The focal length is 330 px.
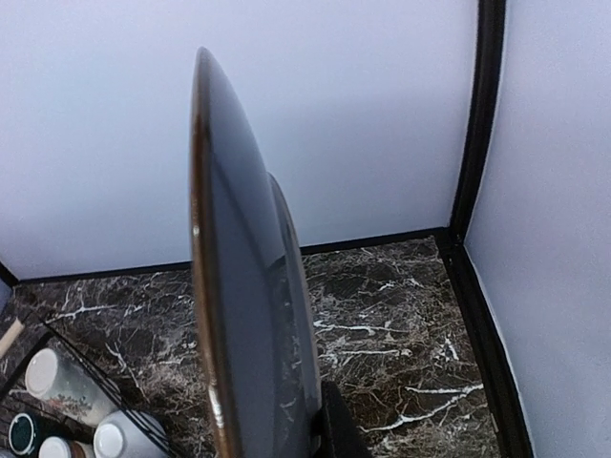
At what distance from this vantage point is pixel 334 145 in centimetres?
48.8

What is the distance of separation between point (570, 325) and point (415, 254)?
1.026 feet

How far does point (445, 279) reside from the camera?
0.517m

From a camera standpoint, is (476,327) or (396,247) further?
(396,247)

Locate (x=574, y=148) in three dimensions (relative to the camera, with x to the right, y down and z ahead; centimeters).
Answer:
(29.2, -8.6, 25.1)

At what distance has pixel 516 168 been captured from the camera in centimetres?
38.2

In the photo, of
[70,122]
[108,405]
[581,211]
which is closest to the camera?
[581,211]

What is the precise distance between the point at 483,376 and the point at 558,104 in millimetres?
378

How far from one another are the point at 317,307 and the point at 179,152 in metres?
0.337

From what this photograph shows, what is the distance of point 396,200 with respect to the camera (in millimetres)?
569

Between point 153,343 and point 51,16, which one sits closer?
point 51,16

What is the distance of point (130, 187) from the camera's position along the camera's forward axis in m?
0.528

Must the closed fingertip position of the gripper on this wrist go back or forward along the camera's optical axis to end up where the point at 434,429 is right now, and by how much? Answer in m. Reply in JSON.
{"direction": "forward", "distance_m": 0.262}

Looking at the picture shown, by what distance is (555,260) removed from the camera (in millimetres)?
311

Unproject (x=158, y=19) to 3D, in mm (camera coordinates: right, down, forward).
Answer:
(-178, -271, 337)

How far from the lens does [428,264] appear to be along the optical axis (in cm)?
54.5

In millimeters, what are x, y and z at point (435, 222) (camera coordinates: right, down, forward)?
(276, -14, 610)

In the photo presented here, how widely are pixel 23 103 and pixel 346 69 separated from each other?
52.5cm

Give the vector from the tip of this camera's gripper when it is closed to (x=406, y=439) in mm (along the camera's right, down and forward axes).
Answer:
(145, 226, 263)

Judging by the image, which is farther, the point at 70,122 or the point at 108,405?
the point at 70,122

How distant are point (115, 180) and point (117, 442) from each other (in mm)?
423

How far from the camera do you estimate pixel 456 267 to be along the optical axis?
55.4cm

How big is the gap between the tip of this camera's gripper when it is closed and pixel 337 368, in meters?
0.391

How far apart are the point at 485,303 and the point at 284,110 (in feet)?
1.537

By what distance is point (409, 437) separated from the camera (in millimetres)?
357

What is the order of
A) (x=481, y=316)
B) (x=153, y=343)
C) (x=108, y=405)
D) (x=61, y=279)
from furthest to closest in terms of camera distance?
(x=61, y=279), (x=153, y=343), (x=481, y=316), (x=108, y=405)

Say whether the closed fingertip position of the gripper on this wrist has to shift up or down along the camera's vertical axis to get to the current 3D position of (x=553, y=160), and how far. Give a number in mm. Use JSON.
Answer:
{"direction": "up", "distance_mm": 132}
